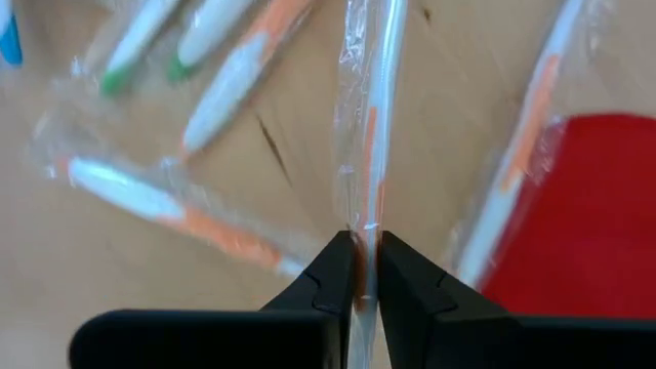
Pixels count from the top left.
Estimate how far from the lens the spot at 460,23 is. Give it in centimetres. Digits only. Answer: 14.1
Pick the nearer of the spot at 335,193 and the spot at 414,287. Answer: spot at 414,287
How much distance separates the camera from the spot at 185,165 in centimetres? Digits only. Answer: 15.8
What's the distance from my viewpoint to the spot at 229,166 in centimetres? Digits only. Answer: 15.7
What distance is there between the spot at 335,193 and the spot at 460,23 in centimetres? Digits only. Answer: 9.2
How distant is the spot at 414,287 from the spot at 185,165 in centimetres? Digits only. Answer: 12.9
